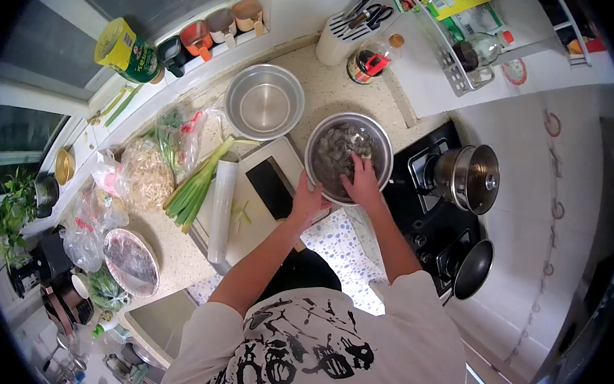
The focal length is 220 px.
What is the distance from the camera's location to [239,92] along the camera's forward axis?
1.818 feet

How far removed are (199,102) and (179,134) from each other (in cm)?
13.4

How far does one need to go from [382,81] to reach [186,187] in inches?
28.67

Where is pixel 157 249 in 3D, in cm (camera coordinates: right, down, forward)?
(-52.5, 21.0, 60.4)

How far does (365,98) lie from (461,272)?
0.863 meters

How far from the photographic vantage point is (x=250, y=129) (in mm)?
593

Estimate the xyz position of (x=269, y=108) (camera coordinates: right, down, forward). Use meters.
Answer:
(-0.114, -0.252, 0.613)

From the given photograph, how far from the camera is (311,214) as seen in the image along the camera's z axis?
1.657 ft

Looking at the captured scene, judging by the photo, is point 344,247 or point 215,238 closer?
point 215,238

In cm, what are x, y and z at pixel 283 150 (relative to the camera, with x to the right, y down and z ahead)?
(-6.8, -12.1, 61.8)

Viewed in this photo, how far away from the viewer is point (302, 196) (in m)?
0.529

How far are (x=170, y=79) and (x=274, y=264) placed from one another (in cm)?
53.4

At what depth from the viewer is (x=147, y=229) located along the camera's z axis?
0.591m

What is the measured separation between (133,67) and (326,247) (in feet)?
4.946

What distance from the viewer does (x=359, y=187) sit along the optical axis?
54.9 centimetres

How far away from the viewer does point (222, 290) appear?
369 mm

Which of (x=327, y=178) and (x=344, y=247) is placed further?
(x=344, y=247)

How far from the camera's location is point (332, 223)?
5.037 ft

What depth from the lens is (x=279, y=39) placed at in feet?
1.673

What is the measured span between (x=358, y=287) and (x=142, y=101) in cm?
181.1

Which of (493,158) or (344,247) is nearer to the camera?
(493,158)
